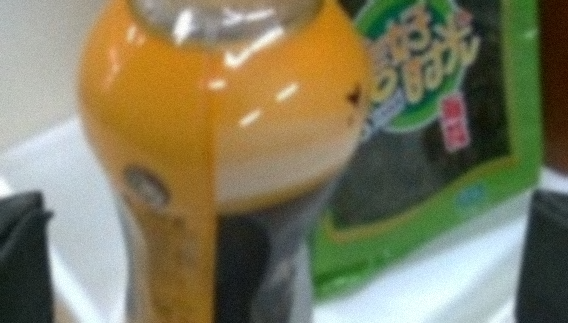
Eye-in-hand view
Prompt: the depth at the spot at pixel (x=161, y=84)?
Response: The spot at pixel (x=161, y=84) sits about 11.5 cm away.

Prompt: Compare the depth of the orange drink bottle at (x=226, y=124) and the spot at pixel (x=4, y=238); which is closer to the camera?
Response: The spot at pixel (x=4, y=238) sits closer.

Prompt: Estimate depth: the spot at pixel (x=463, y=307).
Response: I'd estimate 23.2 cm.

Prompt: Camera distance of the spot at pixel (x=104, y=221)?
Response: Around 24.6 cm.

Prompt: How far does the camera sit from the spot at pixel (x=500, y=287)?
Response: Estimated at 23.9 cm.

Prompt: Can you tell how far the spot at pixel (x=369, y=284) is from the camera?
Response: Close to 23.5 cm.

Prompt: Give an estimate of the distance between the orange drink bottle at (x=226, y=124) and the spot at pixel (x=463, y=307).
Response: About 15.3 cm apart.

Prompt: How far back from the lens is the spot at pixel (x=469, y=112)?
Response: Looks like 23.2 cm.

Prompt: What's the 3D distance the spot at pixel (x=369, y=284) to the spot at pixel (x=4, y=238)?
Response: It's about 17.3 cm.

